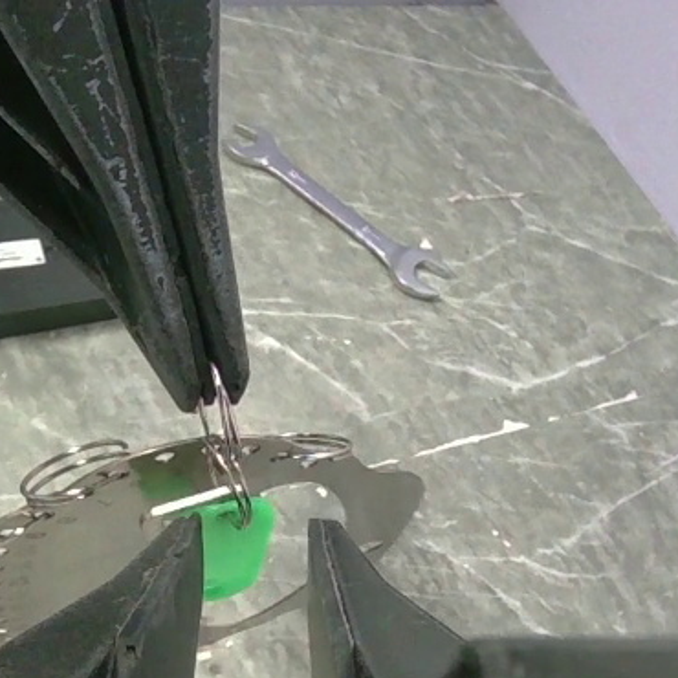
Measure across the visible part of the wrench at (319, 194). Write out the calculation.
Real span ≈ 19.9 cm
Opposite edges: (235, 128), (417, 270)
Span in pixels = √((417 - 235)² + (270 - 128)²) = 231 px
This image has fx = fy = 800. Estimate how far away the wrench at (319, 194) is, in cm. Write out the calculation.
Depth = focal length × real span / span in pixels = 800 × 19.9 / 231 = 68.9 cm
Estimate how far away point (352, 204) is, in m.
0.666
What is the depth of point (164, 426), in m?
0.517
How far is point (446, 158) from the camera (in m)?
0.726
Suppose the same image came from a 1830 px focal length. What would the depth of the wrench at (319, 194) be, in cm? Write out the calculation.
Depth = focal length × real span / span in pixels = 1830 × 19.9 / 231 = 157.6 cm
